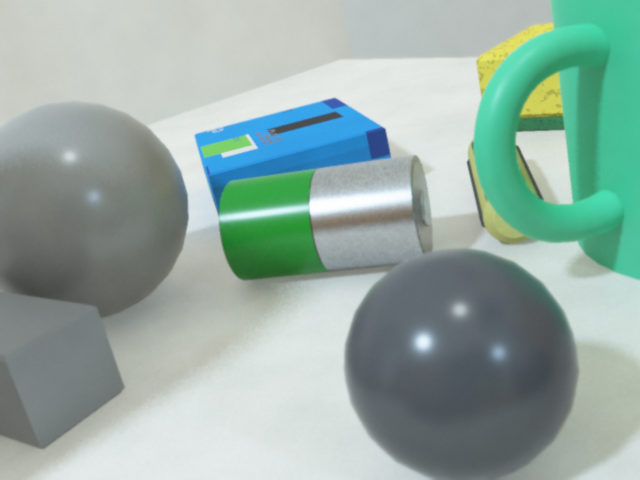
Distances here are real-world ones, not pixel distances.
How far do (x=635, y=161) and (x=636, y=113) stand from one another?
0.012 metres

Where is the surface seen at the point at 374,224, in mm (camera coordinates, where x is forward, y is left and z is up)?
(234, -16, 5)

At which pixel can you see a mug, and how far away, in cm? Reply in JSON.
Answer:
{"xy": [588, 126], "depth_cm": 20.8}

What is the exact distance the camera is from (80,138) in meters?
0.230

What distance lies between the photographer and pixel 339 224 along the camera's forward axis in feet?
0.779

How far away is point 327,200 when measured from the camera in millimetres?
239

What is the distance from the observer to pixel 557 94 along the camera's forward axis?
0.341m

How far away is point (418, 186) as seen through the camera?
243mm

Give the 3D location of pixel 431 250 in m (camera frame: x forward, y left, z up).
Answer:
(0.254, -0.035, -0.003)

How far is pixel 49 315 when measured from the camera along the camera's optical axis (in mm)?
203

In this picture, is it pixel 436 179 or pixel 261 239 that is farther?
pixel 436 179

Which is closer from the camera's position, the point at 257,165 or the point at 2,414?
the point at 2,414

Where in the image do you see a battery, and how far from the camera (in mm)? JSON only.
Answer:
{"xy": [326, 219], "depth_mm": 238}

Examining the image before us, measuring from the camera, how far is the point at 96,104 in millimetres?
249

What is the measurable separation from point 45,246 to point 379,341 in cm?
12.4

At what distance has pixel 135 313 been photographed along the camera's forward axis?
0.261 m

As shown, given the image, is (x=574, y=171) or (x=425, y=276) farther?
(x=574, y=171)
